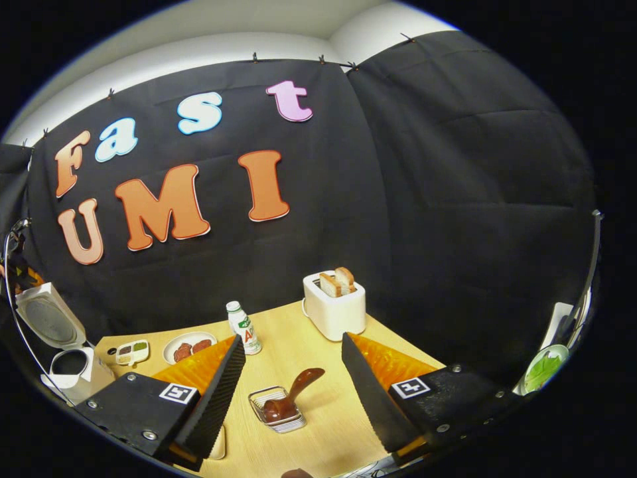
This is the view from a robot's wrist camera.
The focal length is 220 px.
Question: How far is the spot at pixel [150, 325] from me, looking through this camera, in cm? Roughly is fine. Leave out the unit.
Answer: 68

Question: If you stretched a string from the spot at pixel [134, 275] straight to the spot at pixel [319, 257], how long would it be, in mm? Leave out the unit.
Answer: 806

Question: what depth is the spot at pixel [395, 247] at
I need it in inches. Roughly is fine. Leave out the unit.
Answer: 38

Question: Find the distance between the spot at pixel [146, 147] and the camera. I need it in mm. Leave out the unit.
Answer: 561

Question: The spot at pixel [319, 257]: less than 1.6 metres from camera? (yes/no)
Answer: Yes

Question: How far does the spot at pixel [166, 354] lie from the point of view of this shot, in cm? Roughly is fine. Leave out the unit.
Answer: 47

